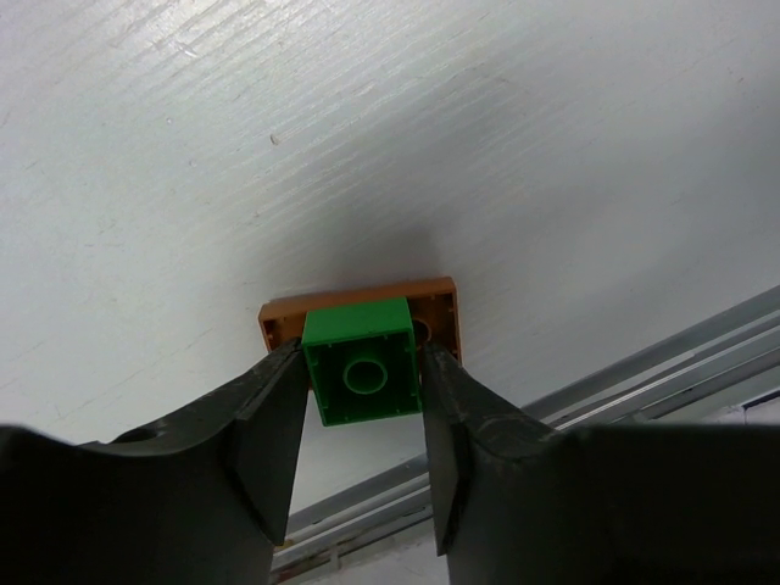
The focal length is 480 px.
side offset the orange-brown lego at [432, 299]:
right: 2.2 centimeters
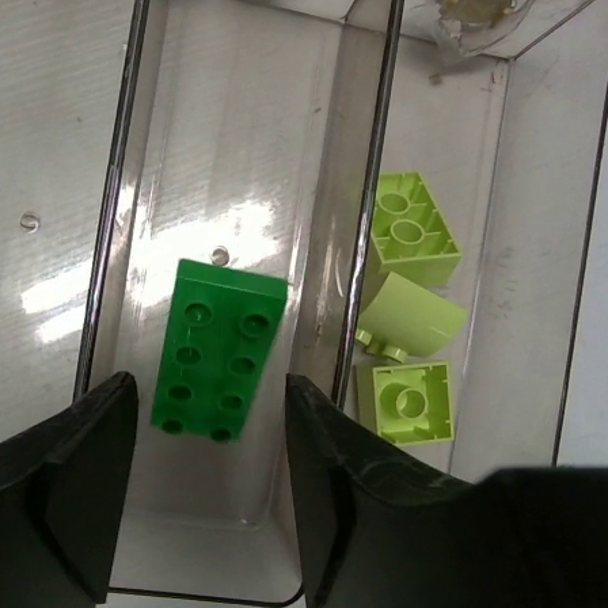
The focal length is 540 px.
side offset the bright green brick at [415, 243]:
right: 7.5 centimeters
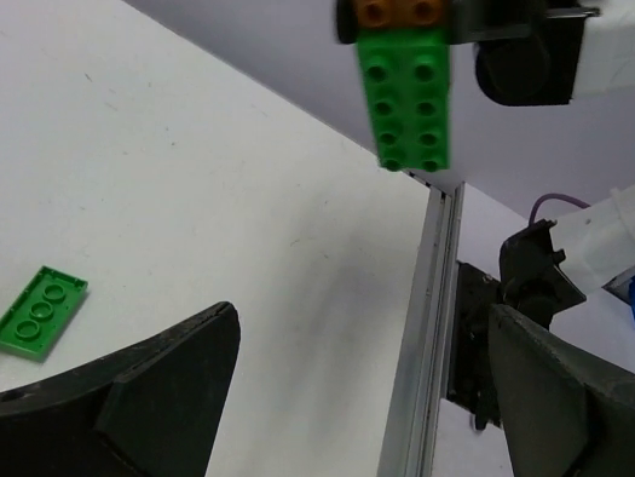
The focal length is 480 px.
side offset the green brick at [44, 308]:
left: 22.8 centimeters
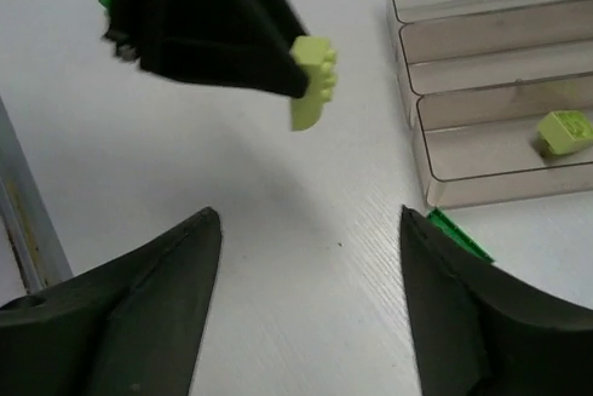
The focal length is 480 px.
side offset the bright green lego at [566, 132]:
right: 20.1 centimeters
